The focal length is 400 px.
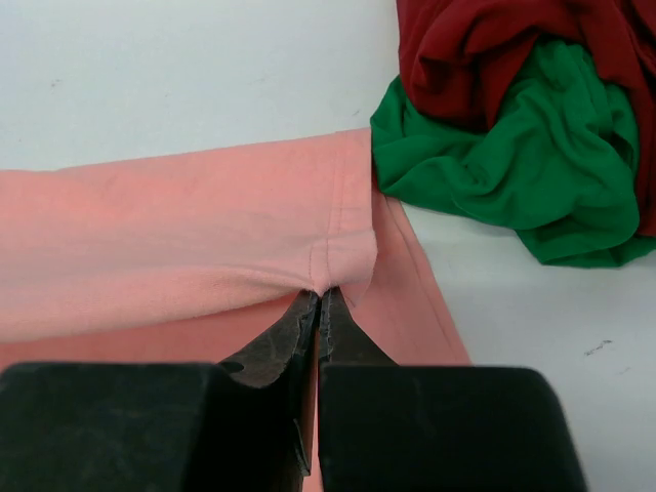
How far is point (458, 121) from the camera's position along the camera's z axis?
0.895 feet

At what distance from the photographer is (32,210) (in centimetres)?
27.8

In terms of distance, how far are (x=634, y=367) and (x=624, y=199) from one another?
0.10m

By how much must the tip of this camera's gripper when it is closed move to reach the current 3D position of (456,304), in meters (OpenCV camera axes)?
(0.080, 0.019, 0.100)

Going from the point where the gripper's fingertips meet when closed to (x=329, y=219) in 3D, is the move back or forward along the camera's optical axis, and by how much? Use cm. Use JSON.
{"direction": "forward", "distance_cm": 10.9}

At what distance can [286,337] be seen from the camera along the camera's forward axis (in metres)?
0.09

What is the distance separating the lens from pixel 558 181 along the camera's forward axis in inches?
8.63

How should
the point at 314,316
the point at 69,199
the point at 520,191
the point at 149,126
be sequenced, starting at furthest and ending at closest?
the point at 149,126 → the point at 69,199 → the point at 520,191 → the point at 314,316

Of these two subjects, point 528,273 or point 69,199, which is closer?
point 528,273

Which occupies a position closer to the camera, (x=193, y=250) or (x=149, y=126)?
(x=193, y=250)

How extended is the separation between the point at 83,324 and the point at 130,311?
30 millimetres

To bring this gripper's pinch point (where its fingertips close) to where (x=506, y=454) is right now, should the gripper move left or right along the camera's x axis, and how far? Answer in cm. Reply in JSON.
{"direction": "right", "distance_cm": 1.8}

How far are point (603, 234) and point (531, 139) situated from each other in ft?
0.22

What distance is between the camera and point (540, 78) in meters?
0.22

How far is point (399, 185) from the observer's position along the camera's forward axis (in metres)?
0.27

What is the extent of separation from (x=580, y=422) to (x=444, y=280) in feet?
0.35

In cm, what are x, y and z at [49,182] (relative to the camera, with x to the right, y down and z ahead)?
(-20.6, -4.4, 28.6)

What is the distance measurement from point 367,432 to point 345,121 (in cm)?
30.4

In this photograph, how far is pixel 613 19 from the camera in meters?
0.19

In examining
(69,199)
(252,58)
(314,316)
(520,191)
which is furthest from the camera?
(252,58)

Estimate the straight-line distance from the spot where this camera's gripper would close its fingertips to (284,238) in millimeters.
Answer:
109

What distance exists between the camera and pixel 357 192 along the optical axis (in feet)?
0.88

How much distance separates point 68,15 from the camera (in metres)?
0.38

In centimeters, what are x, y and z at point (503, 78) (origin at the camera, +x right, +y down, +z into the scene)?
(9.6, -9.5, 22.9)

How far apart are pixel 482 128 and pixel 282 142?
0.14 m

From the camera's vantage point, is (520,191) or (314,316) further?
(520,191)

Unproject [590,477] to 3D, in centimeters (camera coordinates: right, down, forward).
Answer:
(13.3, 12.2, 20.8)
